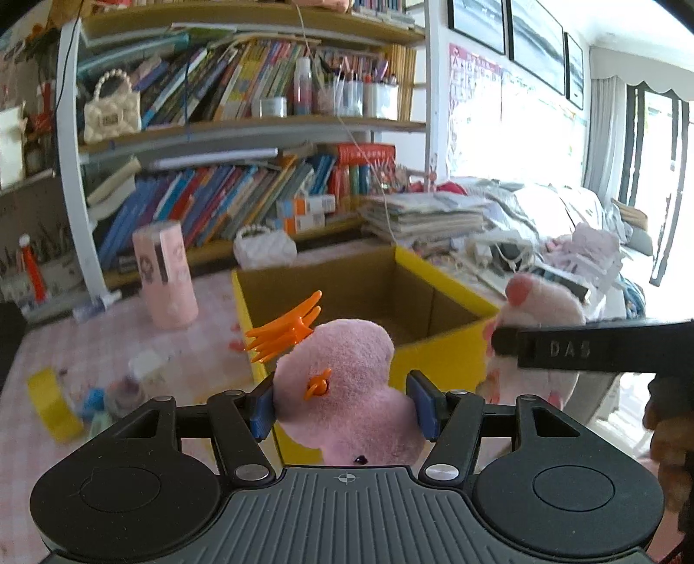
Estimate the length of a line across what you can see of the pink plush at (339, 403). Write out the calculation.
True size ≈ 4.5 cm
Edges: (280, 423), (390, 387)
Size in the image = √((390 - 280)² + (423 - 387)²) = 116 px
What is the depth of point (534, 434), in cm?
6.8
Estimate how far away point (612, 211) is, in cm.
244.2
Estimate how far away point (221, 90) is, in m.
0.595
